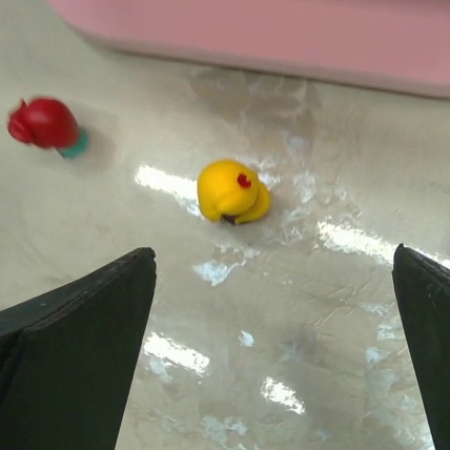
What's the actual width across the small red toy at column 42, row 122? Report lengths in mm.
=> 31 millimeters.
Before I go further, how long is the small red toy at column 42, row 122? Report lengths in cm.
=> 4.9 centimeters.
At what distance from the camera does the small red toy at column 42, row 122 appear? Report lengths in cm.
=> 25.8 centimeters.
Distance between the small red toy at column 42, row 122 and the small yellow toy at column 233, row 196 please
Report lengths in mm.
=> 137 millimeters.
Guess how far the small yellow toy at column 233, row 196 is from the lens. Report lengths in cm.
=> 22.3 centimeters.
